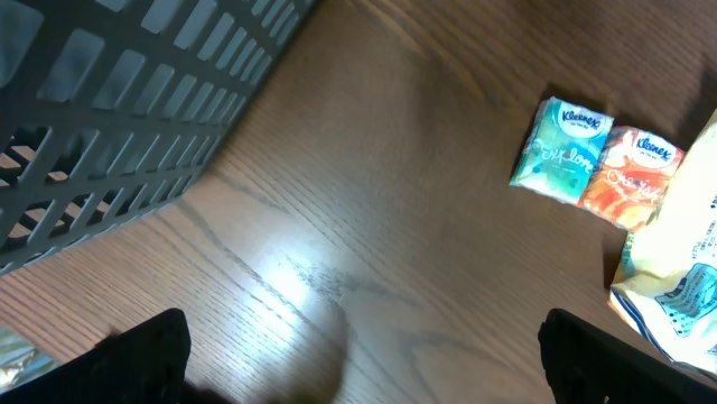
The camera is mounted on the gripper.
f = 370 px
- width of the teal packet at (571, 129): 0.054 m
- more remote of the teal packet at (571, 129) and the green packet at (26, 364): The green packet
